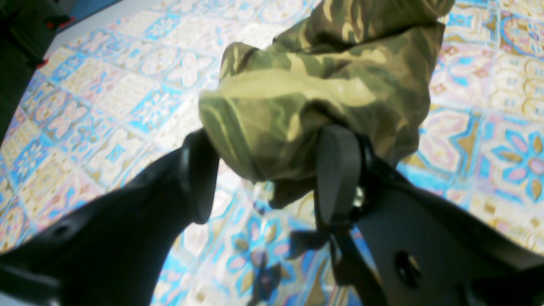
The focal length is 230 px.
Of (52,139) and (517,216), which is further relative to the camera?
(52,139)

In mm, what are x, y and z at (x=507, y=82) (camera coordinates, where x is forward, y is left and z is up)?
(220, -224, 71)

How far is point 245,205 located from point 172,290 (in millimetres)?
102

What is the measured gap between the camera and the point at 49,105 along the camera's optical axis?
0.493m

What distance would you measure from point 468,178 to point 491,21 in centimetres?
20.0

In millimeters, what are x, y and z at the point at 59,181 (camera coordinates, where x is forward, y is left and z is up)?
(342, 327, -39)

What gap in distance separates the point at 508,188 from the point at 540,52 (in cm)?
15.8

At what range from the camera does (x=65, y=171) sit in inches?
13.81

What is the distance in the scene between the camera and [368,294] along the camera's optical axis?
0.173m

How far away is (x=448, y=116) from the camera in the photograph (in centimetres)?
22.2

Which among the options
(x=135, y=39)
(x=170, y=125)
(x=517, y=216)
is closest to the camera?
(x=517, y=216)

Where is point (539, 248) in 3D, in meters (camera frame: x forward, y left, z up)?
(0.159, -0.186, -0.066)

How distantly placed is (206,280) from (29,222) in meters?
0.295

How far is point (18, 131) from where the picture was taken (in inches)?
18.60

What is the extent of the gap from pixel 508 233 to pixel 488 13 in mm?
254

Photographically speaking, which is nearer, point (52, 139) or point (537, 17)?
point (537, 17)

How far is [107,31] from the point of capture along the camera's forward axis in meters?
0.622

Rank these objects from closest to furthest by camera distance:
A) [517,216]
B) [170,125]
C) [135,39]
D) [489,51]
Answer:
[517,216] → [489,51] → [170,125] → [135,39]

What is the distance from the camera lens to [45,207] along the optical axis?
32.1cm

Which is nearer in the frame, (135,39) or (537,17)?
(537,17)

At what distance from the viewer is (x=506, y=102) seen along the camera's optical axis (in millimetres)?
211

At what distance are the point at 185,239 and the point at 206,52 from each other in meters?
0.318

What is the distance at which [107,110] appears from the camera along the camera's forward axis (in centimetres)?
40.8
